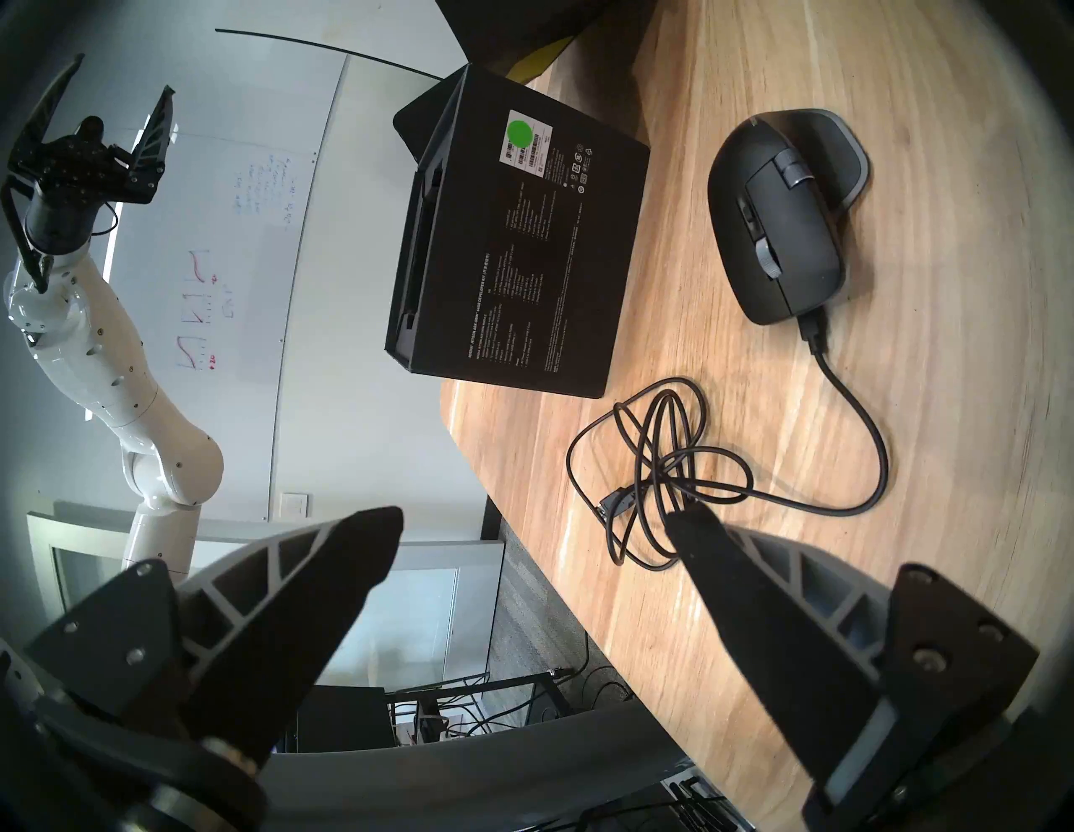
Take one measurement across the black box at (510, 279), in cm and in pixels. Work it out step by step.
Physical size ≈ 20.7 cm
Opposite edges: (490, 383), (546, 96)
Size in the image = sqrt((546 - 490)^2 + (383 - 96)^2) = 292 px
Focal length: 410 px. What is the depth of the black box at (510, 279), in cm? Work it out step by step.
Distance = focal length * physical size / size in the image = 410 * 20.7 / 292 = 29.1 cm
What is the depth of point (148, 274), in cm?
151.5
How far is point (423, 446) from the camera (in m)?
2.15
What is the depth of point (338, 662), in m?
2.04
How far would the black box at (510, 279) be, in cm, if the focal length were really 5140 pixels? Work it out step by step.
Distance = focal length * physical size / size in the image = 5140 * 20.7 / 292 = 364.4 cm
